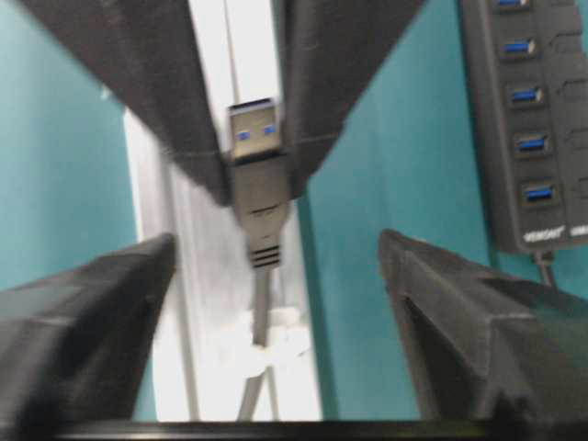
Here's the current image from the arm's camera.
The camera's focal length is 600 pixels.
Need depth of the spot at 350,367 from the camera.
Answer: 253 mm or so.
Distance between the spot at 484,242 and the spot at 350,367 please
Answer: Roughly 81 mm in a straight line.
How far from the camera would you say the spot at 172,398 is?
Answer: 226 mm or so.
